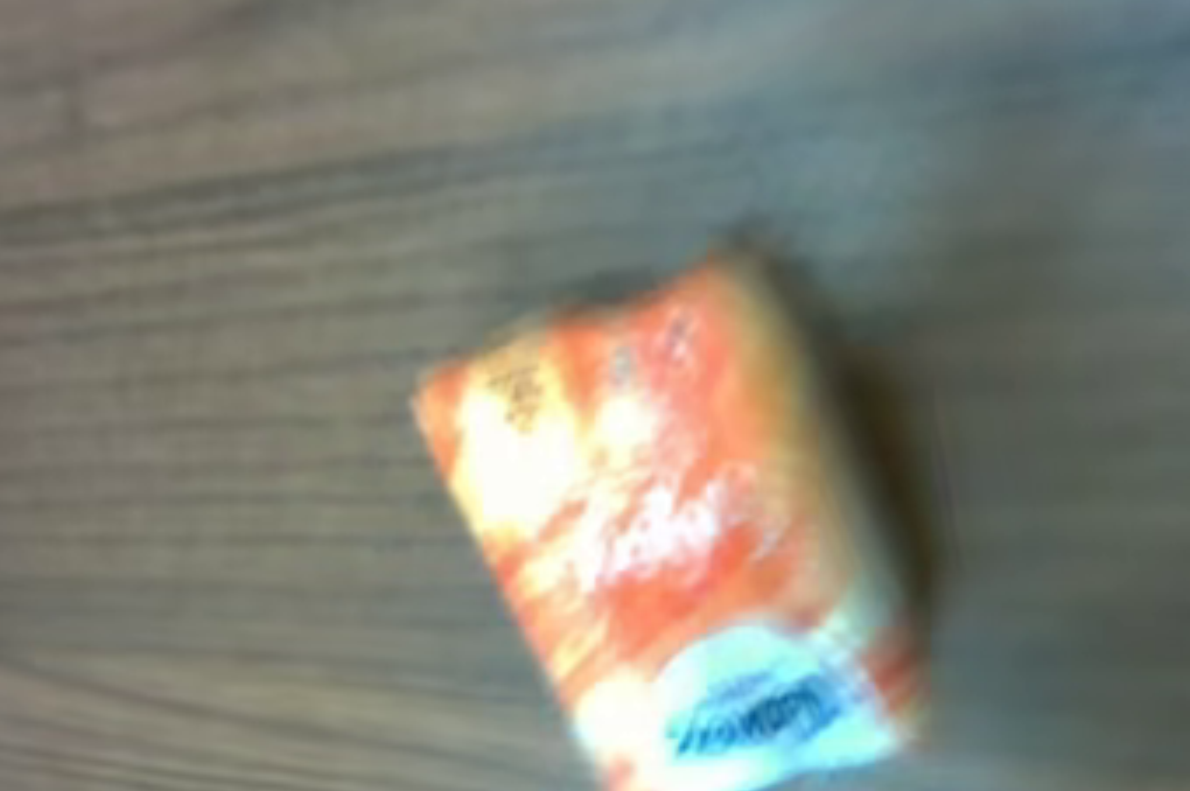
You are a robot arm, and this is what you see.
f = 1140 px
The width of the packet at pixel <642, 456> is 5.3 centimetres.
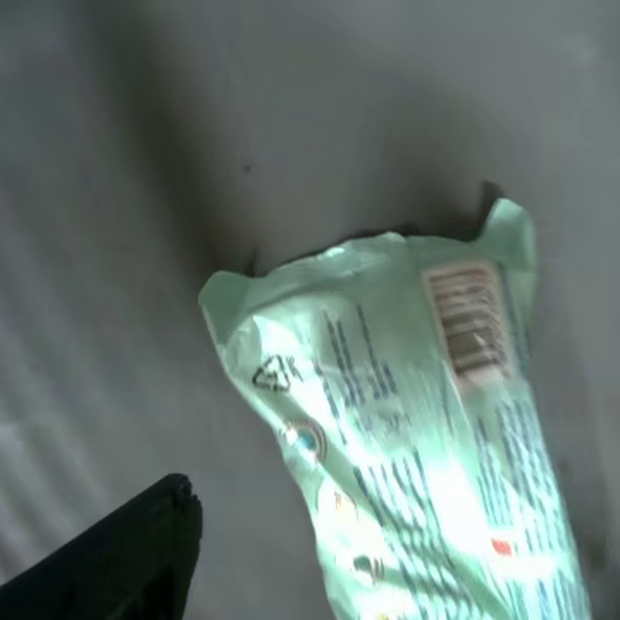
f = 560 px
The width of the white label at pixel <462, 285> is 1.6 centimetres.
